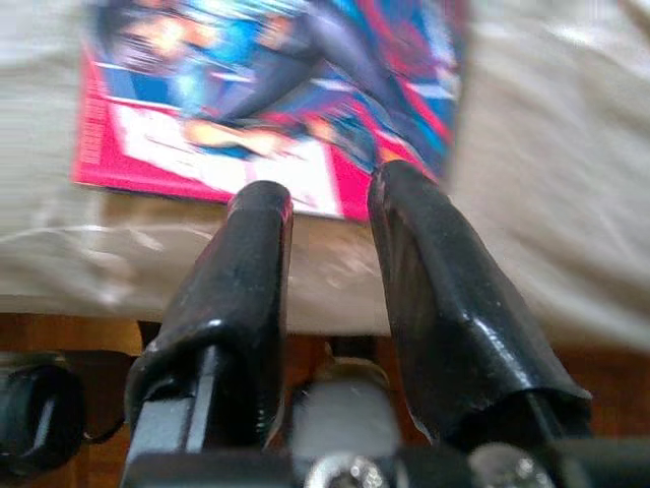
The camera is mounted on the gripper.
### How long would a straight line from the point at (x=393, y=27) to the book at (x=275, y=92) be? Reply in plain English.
In the real scene, the point at (x=393, y=27) and the book at (x=275, y=92) are separated by 7.1 centimetres, point to point.

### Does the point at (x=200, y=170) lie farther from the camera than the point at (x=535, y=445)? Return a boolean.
true

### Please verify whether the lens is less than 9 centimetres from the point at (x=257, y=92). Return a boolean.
false

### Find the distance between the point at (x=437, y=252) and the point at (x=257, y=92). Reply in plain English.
Measured point to point, the point at (x=437, y=252) and the point at (x=257, y=92) are 19.0 centimetres apart.

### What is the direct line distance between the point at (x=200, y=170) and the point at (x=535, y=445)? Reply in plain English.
Going straight from the point at (x=200, y=170) to the point at (x=535, y=445) covers 21.1 centimetres.

